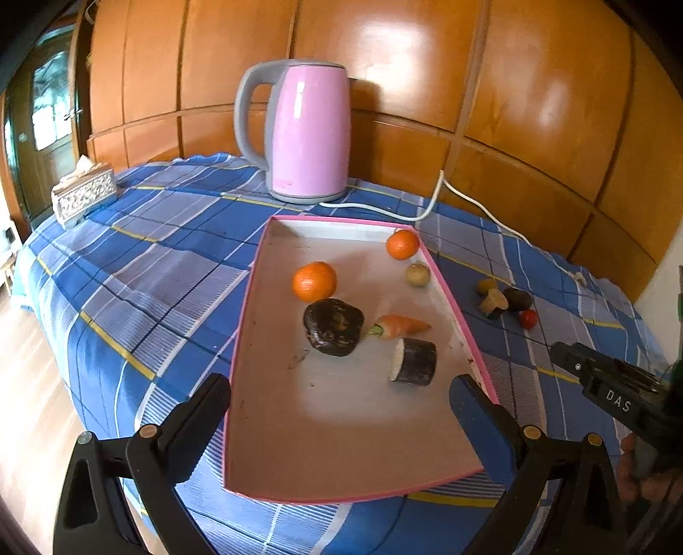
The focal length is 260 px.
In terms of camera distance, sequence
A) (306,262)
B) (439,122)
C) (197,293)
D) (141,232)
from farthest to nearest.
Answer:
(439,122) → (141,232) → (306,262) → (197,293)

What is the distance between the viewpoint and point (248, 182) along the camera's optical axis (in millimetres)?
472

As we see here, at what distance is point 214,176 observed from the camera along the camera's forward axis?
1.622 ft

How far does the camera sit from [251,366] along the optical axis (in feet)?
0.625

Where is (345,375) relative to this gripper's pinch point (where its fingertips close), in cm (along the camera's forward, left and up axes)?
(6.5, -0.5, -2.5)

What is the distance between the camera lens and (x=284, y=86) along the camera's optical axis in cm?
28.3

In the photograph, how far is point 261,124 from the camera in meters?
0.514

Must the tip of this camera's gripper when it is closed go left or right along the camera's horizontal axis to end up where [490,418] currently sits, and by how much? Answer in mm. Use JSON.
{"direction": "right", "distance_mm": 51}

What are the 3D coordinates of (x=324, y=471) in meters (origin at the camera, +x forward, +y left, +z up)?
(0.142, 0.010, -0.111)

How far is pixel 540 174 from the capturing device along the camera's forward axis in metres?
0.390

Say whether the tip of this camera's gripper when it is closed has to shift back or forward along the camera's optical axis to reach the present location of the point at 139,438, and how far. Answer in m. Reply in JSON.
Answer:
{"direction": "back", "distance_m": 0.076}

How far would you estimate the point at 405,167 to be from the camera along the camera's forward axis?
1.626ft

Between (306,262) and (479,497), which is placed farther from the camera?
(306,262)

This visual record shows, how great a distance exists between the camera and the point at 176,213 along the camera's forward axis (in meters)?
0.368

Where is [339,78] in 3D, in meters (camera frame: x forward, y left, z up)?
(0.291, 0.000, 0.327)

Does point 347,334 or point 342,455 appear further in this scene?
point 347,334

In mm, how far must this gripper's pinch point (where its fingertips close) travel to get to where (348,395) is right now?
66

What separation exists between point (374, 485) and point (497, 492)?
10.2cm

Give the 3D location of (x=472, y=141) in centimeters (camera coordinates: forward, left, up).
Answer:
(41.4, -27.2, 31.8)

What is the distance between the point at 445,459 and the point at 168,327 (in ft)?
0.836

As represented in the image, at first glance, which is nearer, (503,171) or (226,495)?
(226,495)

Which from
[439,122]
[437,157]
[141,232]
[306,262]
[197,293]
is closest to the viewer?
[197,293]

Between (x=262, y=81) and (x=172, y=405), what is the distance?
0.415m

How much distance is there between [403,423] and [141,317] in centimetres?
25.3

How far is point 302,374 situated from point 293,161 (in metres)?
0.317

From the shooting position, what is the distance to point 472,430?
0.080 m

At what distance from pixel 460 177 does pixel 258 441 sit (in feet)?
1.860
